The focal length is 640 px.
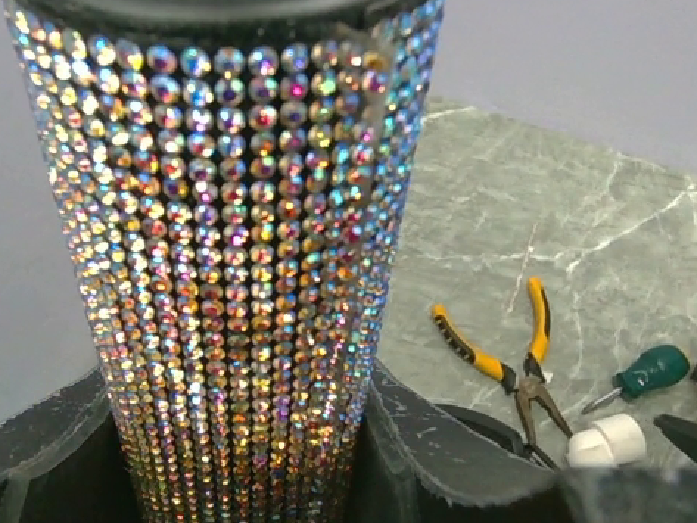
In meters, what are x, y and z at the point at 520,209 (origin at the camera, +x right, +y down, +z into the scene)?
(0.170, -0.052, 0.659)

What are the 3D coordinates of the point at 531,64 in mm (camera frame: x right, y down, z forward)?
(179, -196, 653)

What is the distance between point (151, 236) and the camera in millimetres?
60

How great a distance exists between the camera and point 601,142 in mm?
703

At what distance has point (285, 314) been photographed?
0.220ft

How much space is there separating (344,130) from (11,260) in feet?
1.225

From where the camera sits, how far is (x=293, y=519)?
0.304 feet

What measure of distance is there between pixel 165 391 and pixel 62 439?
0.057 feet

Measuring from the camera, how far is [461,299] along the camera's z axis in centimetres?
60.9

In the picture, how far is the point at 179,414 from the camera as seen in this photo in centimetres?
7.5

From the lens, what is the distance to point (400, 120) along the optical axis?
0.062 m

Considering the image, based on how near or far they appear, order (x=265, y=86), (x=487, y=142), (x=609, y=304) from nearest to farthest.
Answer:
(x=265, y=86) < (x=609, y=304) < (x=487, y=142)

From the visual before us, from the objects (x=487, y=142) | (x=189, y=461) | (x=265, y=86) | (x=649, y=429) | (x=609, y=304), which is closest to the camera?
(x=265, y=86)

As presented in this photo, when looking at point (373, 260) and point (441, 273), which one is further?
point (441, 273)

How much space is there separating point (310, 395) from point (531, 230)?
0.601 metres

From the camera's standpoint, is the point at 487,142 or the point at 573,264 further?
the point at 487,142

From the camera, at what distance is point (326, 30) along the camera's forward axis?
0.171 feet

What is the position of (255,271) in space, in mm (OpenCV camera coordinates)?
(-9, 1, 63)

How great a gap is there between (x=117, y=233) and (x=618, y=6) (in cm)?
61.1

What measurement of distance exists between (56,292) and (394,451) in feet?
1.362

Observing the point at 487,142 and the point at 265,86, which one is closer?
the point at 265,86

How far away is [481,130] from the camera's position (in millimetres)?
701
